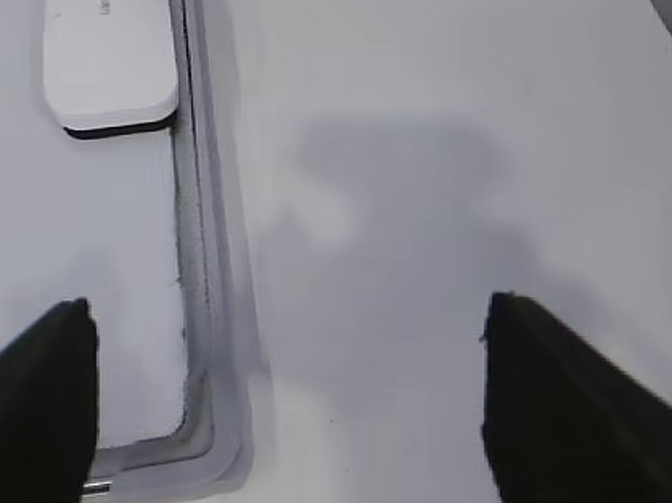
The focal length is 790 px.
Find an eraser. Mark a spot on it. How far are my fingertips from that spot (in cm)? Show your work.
Where the fingertips would meet: pixel (288, 348), depth ≈ 12.1 cm
Eraser: pixel (106, 28), depth ≈ 38.5 cm
Forward = object depth - fingertip depth = 38.5 - 12.1 = 26.4 cm
Right of the fingertips ≈ -9.1 cm
Down from the fingertips ≈ -10.1 cm
Distance = sqrt(forward^2 + right^2 + down^2) = sqrt(26.4^2 + (-9.1)^2 + (-10.1)^2) = 29.7 cm
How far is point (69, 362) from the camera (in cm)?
10.5
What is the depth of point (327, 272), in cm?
35.3
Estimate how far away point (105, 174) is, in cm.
37.1
